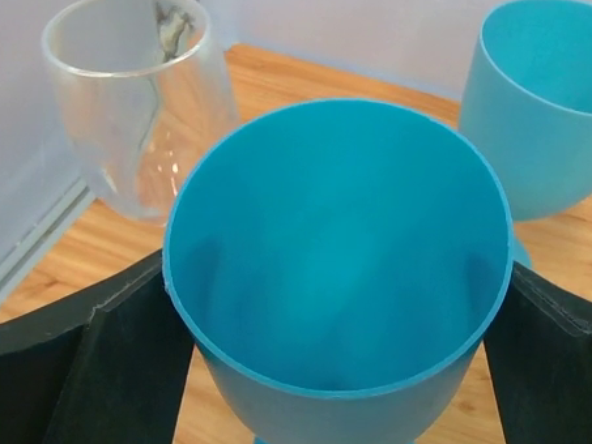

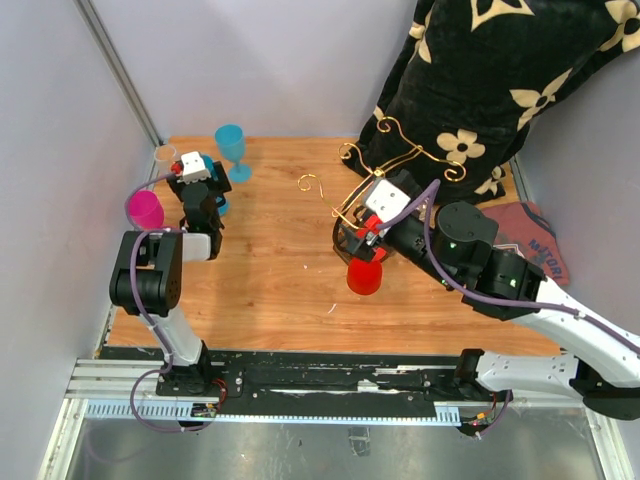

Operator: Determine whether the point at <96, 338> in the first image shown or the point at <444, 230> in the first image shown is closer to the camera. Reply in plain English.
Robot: Comparing the point at <96, 338> in the first image shown and the point at <444, 230> in the first image shown, the smaller distance from the camera belongs to the point at <96, 338> in the first image shown.
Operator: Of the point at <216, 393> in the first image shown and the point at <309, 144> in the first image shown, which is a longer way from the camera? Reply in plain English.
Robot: In terms of distance to the camera, between the point at <216, 393> in the first image shown and the point at <309, 144> in the first image shown the larger belongs to the point at <216, 393> in the first image shown.
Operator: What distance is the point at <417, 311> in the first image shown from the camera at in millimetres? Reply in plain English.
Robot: The estimated depth of the point at <417, 311> in the first image shown from the camera is 169 millimeters.
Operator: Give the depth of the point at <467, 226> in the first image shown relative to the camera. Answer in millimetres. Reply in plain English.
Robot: The distance between the lens and the point at <467, 226> in the first image shown is 133 millimeters.
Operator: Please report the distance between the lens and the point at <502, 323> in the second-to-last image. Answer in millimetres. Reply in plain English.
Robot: The point at <502, 323> in the second-to-last image appears at a camera distance of 122 millimeters.
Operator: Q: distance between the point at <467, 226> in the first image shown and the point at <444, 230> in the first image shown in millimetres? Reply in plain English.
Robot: The point at <444, 230> in the first image shown lies at a distance from the point at <467, 226> in the first image shown of about 12 millimeters.
